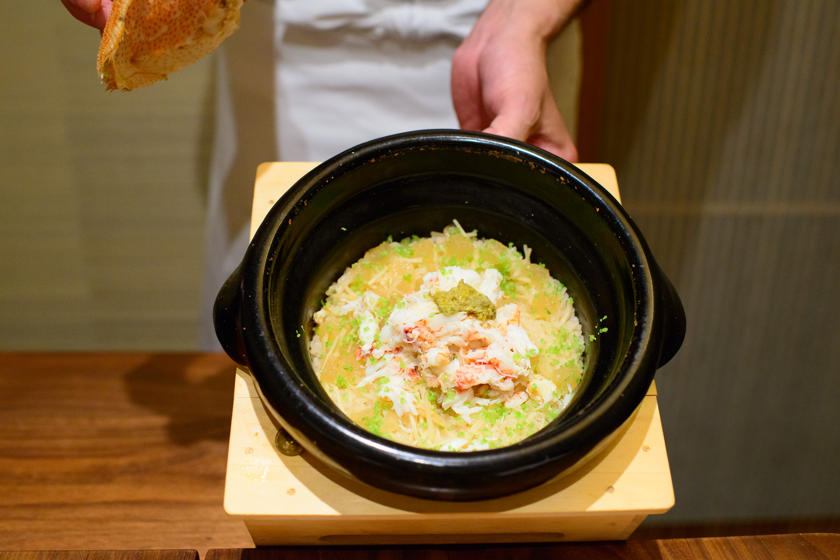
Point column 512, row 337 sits 54.6 centimeters from the camera.
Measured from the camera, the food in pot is 54.0 centimeters away.
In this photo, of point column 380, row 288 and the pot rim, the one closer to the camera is the pot rim.
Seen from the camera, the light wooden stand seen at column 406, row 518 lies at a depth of 49.2 centimeters.
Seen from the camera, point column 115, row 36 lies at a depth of 52.3 centimeters.
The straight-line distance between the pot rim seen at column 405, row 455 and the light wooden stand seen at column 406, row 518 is 6.7 centimeters.
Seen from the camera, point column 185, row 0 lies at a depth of 51.5 centimeters.
